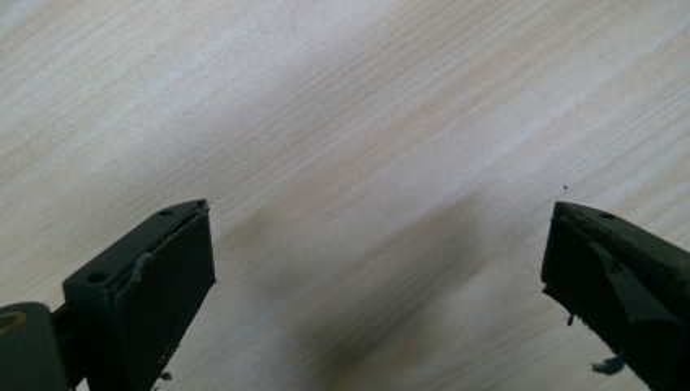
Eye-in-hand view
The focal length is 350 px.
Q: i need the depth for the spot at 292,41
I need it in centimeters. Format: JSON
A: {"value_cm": 11.0}
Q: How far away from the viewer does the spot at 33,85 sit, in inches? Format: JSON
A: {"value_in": 4.2}
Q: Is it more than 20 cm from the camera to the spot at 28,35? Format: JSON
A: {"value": false}
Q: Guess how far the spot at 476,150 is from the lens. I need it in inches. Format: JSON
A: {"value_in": 4.5}
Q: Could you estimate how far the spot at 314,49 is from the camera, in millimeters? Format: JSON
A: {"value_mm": 110}
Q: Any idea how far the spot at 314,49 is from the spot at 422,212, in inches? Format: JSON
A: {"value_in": 2.4}
